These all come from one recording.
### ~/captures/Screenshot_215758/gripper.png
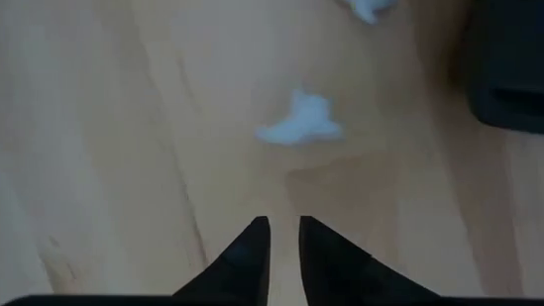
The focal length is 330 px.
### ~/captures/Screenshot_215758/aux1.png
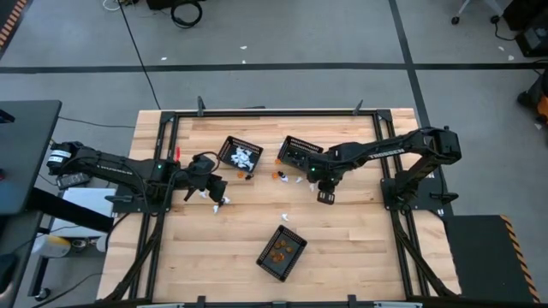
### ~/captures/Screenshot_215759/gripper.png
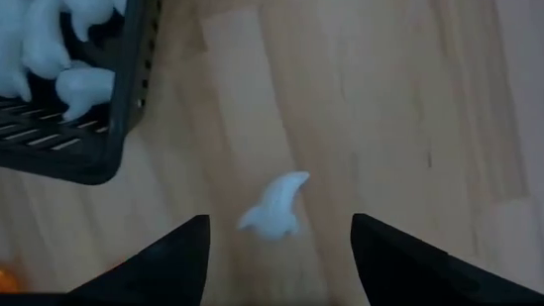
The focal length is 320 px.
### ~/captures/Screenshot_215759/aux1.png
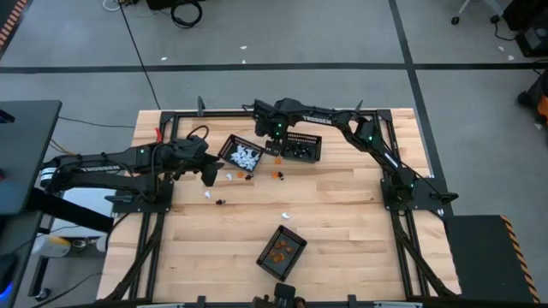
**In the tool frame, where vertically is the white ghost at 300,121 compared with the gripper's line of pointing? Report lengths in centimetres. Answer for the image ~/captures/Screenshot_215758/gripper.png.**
up: 2.7 centimeters

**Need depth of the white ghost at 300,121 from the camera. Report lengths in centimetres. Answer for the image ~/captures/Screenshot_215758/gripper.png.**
14.0 centimeters

